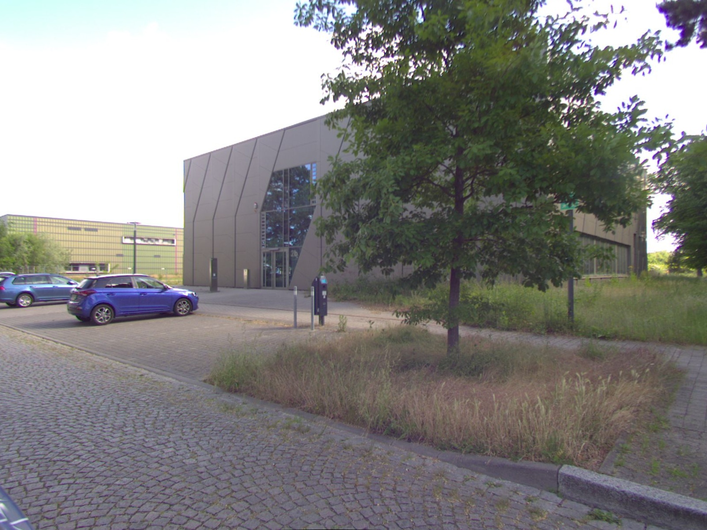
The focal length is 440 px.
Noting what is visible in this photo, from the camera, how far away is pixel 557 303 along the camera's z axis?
42.5 ft

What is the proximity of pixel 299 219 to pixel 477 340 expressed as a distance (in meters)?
46.0

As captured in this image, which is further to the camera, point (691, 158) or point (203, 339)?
point (203, 339)

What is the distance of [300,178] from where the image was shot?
60.6 m

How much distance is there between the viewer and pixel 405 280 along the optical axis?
20.3 feet

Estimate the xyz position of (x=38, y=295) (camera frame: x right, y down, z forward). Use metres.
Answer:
(-14.37, 1.35, 19.43)

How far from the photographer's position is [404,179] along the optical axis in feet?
17.1

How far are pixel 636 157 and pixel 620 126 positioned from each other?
0.35 meters

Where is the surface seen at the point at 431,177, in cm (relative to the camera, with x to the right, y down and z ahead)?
(112, -122, 638)

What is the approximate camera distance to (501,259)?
6.28 metres

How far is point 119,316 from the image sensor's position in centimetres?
1333

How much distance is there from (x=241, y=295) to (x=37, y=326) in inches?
470

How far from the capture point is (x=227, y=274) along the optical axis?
3081 centimetres

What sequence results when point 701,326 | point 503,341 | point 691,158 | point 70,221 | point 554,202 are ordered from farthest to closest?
point 70,221
point 701,326
point 503,341
point 554,202
point 691,158

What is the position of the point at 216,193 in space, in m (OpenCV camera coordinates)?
(-10.03, -5.11, 31.84)

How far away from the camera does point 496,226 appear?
519 cm

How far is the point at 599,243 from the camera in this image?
23.3ft

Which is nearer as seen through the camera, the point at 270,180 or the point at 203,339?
the point at 203,339

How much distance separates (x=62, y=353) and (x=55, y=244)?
66.4 meters

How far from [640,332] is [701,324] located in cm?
150

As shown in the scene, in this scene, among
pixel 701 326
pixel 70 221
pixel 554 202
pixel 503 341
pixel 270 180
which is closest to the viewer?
pixel 554 202

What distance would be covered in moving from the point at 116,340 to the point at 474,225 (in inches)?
345

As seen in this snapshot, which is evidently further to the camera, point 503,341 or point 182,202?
point 182,202
